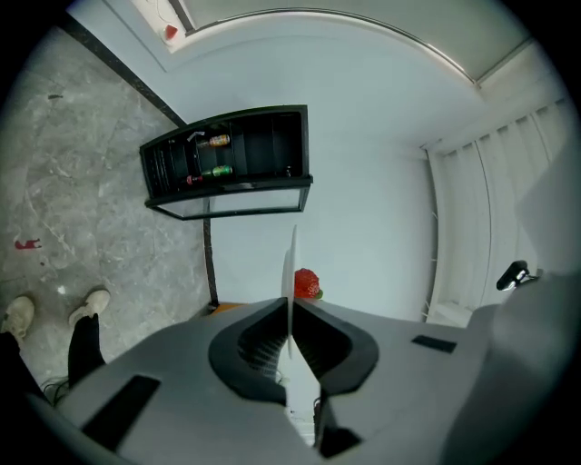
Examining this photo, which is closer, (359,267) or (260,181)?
(260,181)

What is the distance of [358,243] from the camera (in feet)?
3.937

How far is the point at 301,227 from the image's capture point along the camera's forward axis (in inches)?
48.61

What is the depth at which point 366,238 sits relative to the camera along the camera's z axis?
119.4 centimetres

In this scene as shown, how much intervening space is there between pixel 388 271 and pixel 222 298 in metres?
1.726

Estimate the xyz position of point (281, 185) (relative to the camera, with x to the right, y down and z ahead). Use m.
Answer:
(-0.039, -0.219, 0.629)

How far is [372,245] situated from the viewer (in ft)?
3.903

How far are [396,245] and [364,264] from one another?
39.9 centimetres

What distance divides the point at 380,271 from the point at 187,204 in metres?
1.838

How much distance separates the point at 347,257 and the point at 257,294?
930 millimetres

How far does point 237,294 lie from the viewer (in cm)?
126.0

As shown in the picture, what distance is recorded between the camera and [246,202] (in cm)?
95.6

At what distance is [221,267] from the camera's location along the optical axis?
4.178 ft

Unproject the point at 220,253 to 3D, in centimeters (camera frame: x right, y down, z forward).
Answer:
(-70.0, 22.0, 127.5)

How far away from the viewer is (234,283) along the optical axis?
1.263 m

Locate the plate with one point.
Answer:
(290, 258)

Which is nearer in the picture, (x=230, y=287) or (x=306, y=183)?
(x=306, y=183)

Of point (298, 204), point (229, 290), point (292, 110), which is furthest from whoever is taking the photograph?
point (229, 290)
